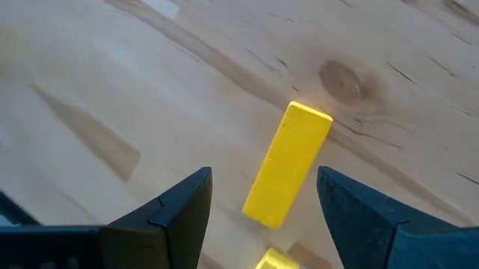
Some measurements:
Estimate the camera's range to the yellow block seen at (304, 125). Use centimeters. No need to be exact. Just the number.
13
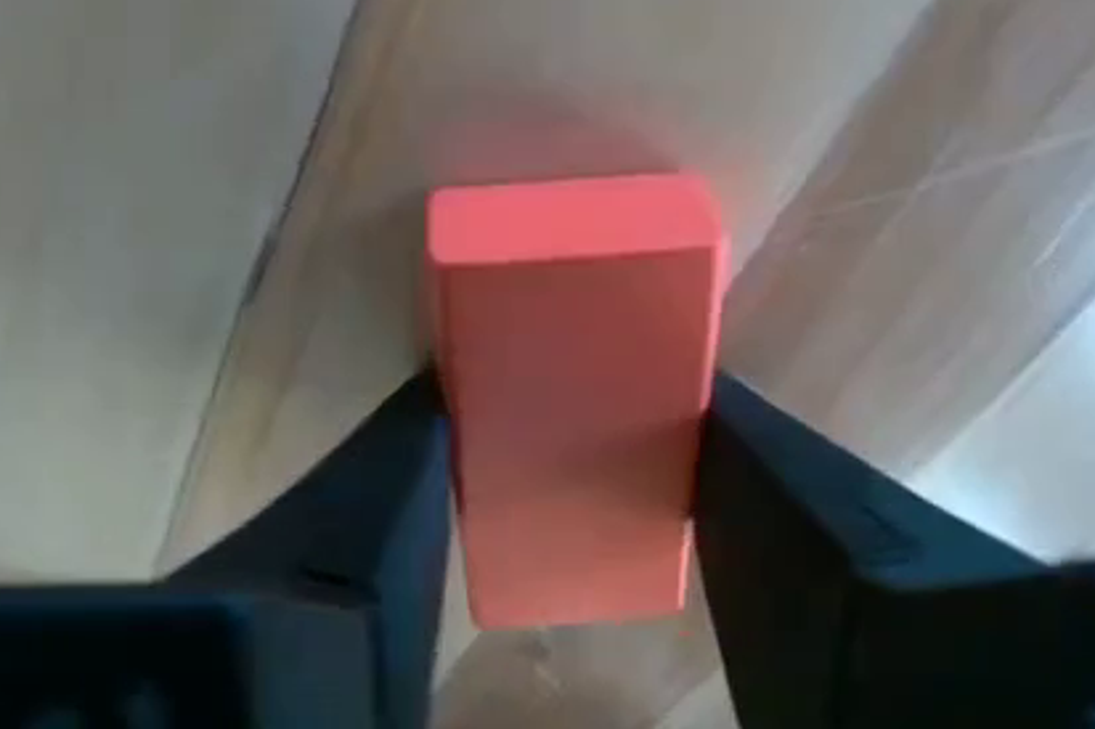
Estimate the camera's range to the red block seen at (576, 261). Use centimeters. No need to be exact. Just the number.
8
